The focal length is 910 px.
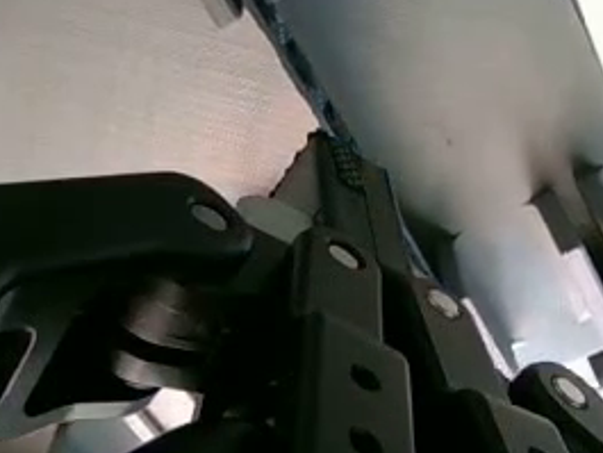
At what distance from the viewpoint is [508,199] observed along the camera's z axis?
8.21 inches

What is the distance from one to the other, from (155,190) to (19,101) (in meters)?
0.094

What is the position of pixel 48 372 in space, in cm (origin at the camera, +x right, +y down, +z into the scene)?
(-3.0, 1.7, 10.7)

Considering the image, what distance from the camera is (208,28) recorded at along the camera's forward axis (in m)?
0.189

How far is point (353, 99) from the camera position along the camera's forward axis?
0.644 ft

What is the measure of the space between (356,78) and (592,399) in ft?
0.305

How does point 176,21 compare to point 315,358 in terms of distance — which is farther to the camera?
point 176,21

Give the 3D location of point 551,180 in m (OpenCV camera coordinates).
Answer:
(0.056, -0.010, 0.206)

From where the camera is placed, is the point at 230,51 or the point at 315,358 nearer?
the point at 315,358

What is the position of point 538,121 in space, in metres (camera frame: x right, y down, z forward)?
(0.051, -0.023, 0.199)

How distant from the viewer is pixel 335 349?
9.7cm

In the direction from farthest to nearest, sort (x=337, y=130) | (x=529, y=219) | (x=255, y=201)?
(x=529, y=219) > (x=337, y=130) > (x=255, y=201)

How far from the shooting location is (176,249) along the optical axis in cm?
10.8

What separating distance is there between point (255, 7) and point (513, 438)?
9.2 cm

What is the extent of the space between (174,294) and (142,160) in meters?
0.099

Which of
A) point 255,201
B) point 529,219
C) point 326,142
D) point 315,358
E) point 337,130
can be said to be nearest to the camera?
point 315,358

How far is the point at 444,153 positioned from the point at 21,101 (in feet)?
0.309

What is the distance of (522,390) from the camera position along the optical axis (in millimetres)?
122

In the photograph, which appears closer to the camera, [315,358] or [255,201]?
[315,358]

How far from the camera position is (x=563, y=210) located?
19.9cm

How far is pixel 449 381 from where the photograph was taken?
0.109 meters

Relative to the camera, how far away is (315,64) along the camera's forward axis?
192mm

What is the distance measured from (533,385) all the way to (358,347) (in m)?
0.034
